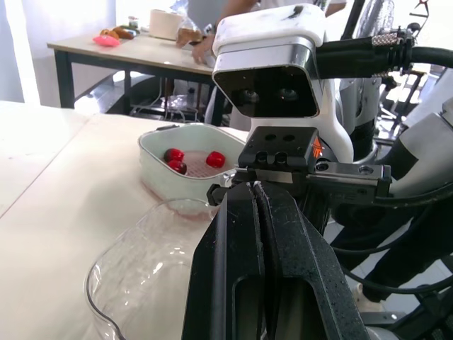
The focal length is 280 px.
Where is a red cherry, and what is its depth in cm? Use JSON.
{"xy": [216, 159], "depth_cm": 46.6}
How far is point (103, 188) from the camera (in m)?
0.410
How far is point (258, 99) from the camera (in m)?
0.132
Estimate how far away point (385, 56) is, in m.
0.101
